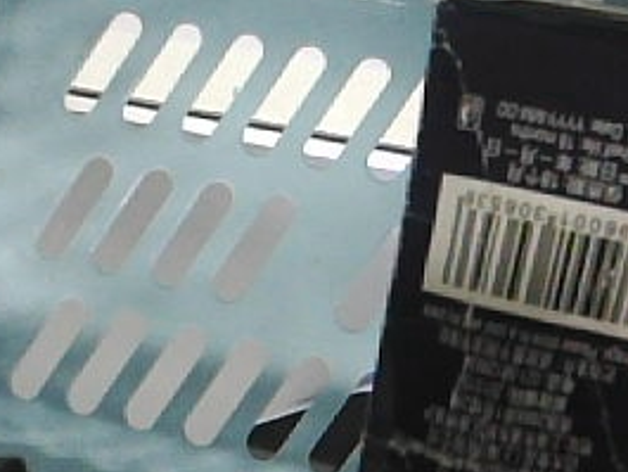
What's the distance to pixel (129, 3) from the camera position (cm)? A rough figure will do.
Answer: 32 cm
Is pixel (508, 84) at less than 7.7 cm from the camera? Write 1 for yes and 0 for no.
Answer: 0
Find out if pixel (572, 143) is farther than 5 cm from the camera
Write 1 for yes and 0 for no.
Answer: 1
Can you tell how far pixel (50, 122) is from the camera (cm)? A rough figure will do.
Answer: 33 cm
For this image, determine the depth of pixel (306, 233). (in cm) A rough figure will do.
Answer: 31 cm
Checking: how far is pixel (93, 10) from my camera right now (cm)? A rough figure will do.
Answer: 33 cm
